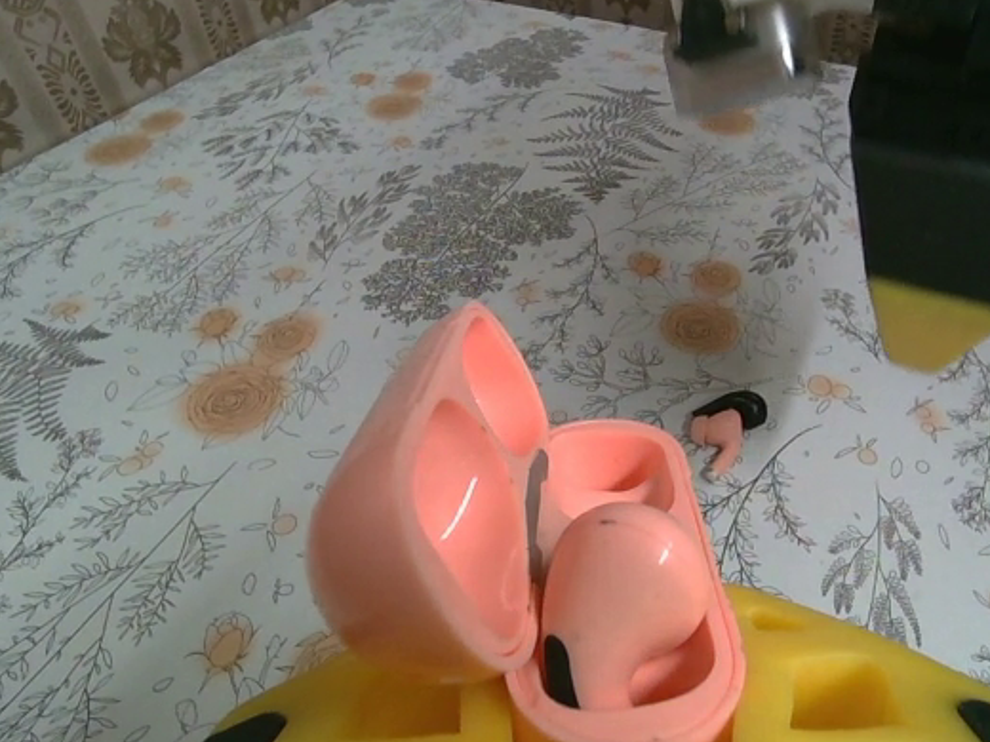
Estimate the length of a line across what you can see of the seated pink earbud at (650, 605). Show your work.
True span: about 1.4 cm
Opposite edges: (543, 605), (709, 605)
Apparent span = 709 - 543 = 166 px
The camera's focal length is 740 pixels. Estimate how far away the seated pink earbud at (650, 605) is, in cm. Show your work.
Depth = focal length * true span / apparent span = 740 * 1.4 / 166 = 6.2 cm
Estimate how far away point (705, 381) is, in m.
0.345
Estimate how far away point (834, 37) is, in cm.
64.1
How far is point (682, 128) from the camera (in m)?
0.517
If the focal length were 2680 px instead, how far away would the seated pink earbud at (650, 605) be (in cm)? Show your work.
Depth = focal length * true span / apparent span = 2680 * 1.4 / 166 = 22.6 cm
